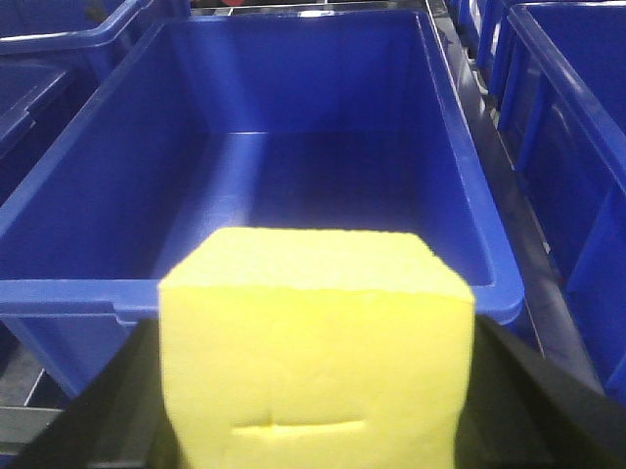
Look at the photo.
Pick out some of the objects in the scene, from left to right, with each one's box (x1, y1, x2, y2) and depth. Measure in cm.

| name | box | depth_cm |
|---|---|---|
| blue plastic bin | [0, 11, 523, 395] | 72.0 |
| blue plastic bin | [0, 0, 190, 104] | 55.0 |
| blue plastic bin | [0, 63, 78, 205] | 49.0 |
| blue plastic bin | [500, 4, 626, 404] | 49.2 |

